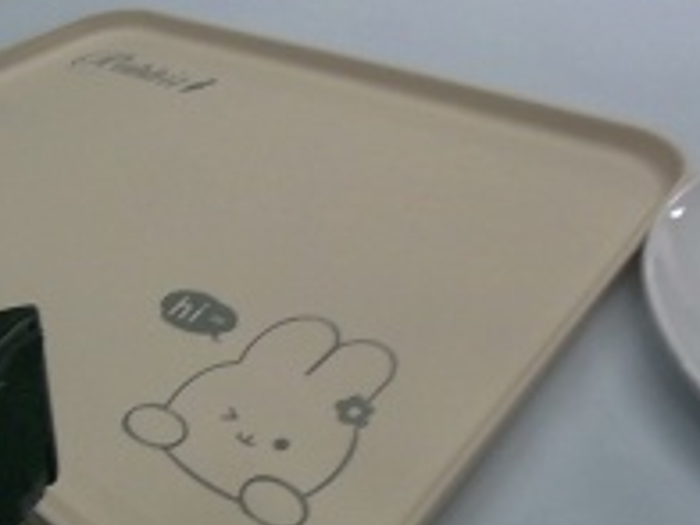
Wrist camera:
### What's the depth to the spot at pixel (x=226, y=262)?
29.3 centimeters.

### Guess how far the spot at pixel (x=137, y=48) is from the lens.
47.1 centimeters.

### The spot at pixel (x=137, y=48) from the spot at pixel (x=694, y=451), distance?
38.7 centimeters.

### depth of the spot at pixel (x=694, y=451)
21.2 centimeters.

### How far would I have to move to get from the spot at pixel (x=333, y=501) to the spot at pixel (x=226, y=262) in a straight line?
11.7 centimeters.

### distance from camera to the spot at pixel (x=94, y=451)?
22.4 centimeters.

